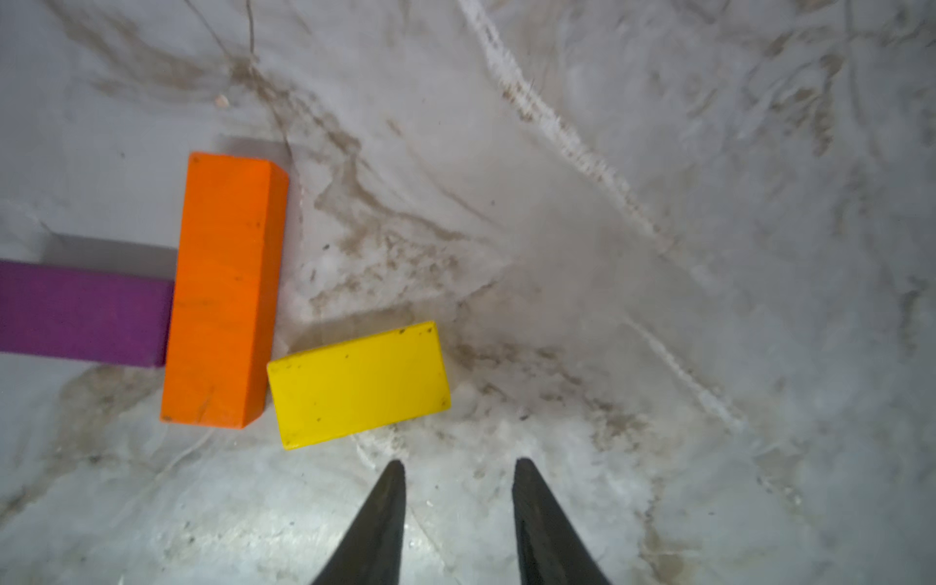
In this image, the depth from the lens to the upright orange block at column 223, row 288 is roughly 11.4 centimetres.
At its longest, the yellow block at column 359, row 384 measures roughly 6.1 centimetres.
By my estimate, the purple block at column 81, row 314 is 11.1 centimetres from the camera.
